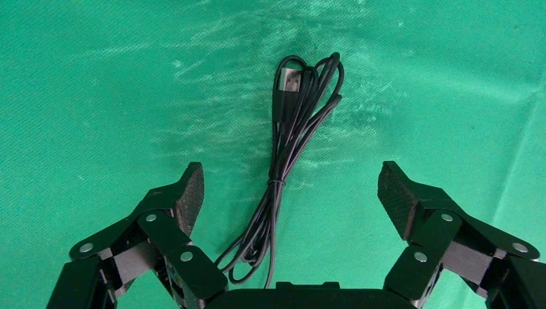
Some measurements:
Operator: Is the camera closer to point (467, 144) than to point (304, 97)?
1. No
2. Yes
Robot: 1
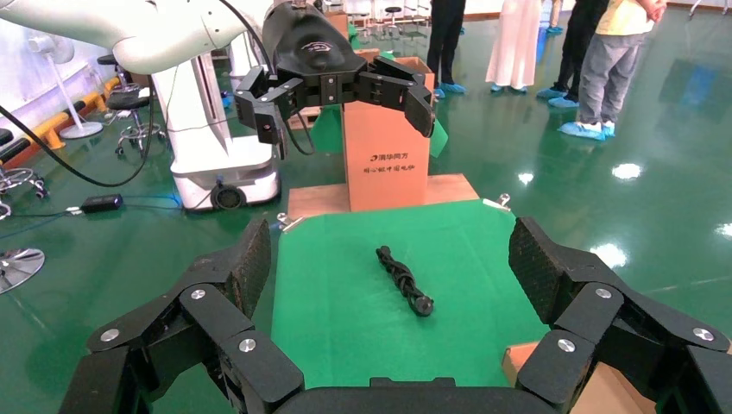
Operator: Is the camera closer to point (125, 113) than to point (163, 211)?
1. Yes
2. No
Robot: 2
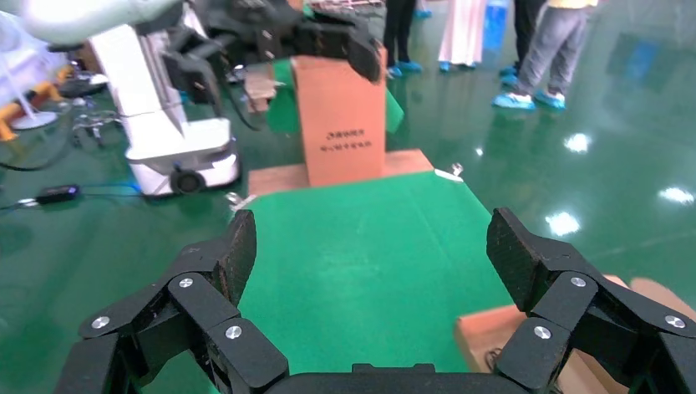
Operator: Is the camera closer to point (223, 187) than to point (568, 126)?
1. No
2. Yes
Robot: 2
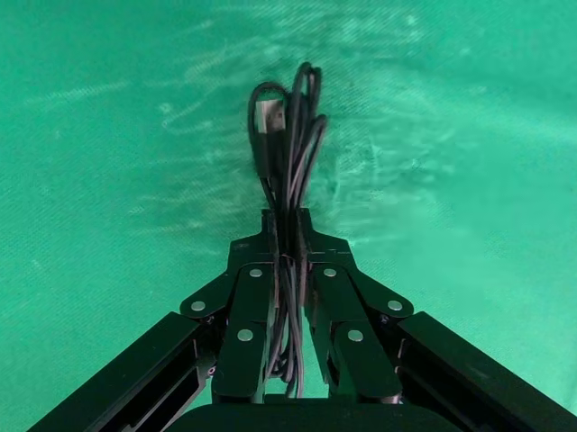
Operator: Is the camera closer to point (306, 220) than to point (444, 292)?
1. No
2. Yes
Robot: 2
